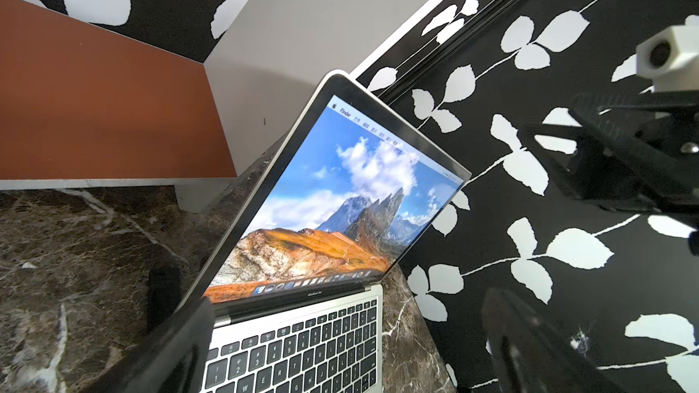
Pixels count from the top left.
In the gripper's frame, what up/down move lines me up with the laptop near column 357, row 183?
1.1 inches down
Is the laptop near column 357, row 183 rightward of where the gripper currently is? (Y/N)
Y
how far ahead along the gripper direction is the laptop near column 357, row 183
4.9 inches
